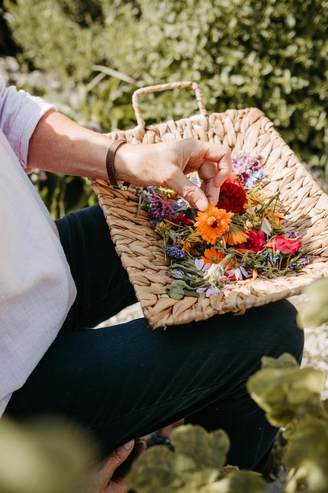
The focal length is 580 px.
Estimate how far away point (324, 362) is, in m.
1.145
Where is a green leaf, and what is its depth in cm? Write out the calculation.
Position in the image: (286, 390)
Endpoints: (248, 380), (319, 398)
Apparent size = √((319 - 248)² + (398 - 380)²) = 73 px
Real size ≈ 6.1 cm
Distance from the camera = focal length × real size / apparent size = 580 × 6.1 / 73 = 48.5 cm
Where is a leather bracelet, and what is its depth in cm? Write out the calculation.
Position in the image: (111, 165)
Endpoints: (114, 141), (116, 189)
Apparent size = √((116 - 114)² + (189 - 141)²) = 48 px
Real size ≈ 6.9 cm
Distance from the camera = focal length × real size / apparent size = 580 × 6.9 / 48 = 83.4 cm
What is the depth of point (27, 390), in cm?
68.7
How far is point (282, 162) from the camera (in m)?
0.892
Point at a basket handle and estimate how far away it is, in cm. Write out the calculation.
Position in the image: (165, 88)
Endpoints: (132, 101), (200, 91)
Apparent size = √((200 - 132)² + (101 - 91)²) = 69 px
Real size ≈ 11.2 cm
Distance from the camera = focal length × real size / apparent size = 580 × 11.2 / 69 = 94.1 cm
